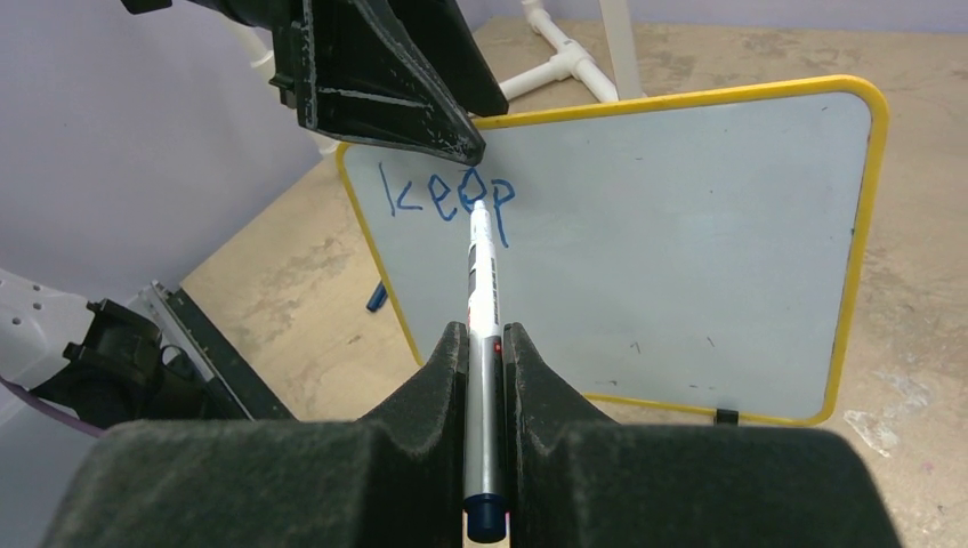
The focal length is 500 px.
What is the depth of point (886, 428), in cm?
30.7
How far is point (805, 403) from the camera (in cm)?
30.2
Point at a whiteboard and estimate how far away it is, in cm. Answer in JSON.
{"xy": [680, 204], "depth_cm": 25.6}
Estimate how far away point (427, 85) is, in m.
0.22
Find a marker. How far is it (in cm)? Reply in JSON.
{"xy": [485, 502], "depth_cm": 9.4}
